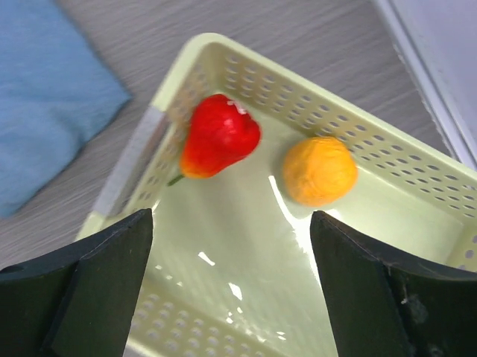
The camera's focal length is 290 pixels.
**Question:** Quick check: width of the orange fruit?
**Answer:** About 5.8 cm.

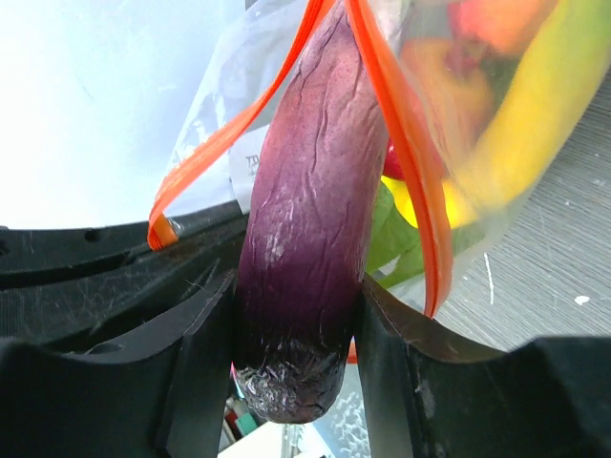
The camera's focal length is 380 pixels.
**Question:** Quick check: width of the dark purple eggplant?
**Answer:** About 3.8 cm.

